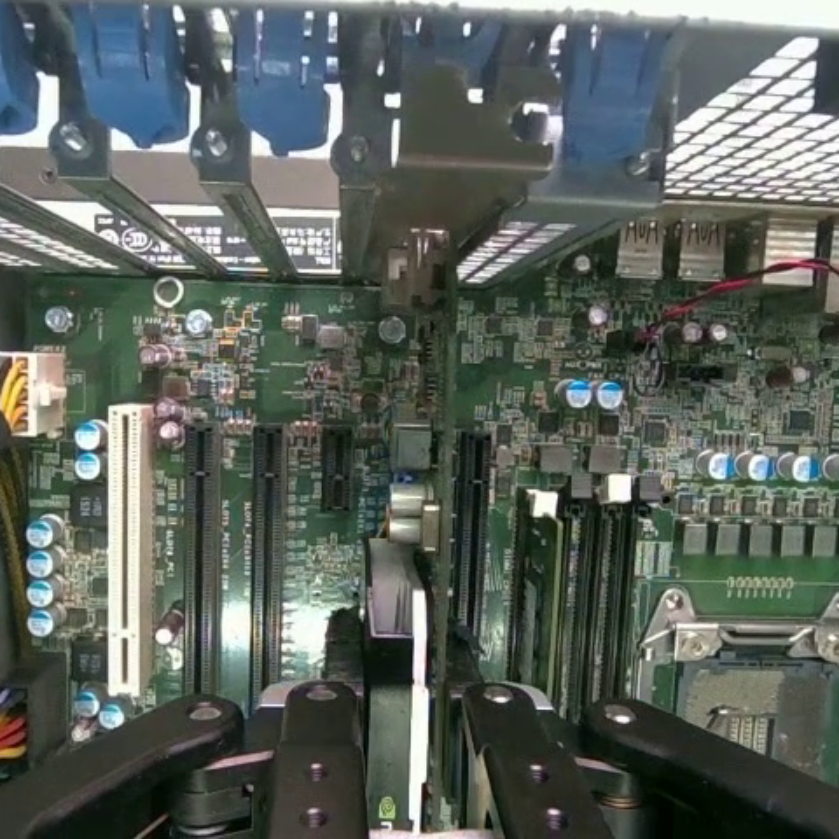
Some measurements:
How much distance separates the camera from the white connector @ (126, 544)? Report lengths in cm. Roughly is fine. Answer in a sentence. The estimated depth of the white connector @ (126, 544) from the camera is 20 centimetres.
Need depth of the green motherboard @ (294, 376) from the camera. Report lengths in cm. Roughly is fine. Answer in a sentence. Seen from the camera, the green motherboard @ (294, 376) lies at a depth of 21 centimetres.
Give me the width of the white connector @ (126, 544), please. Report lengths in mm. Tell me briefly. Width-wise, the white connector @ (126, 544) comes in at 13 millimetres.
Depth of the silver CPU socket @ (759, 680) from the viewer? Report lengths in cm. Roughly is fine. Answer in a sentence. The silver CPU socket @ (759, 680) lies at roughly 22 centimetres from the camera.
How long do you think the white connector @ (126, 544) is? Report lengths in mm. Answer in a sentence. From one end to the other, the white connector @ (126, 544) is roughly 86 millimetres.
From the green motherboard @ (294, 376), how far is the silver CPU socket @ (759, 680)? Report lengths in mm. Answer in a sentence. The real-world distance between the green motherboard @ (294, 376) and the silver CPU socket @ (759, 680) is approximately 177 millimetres.
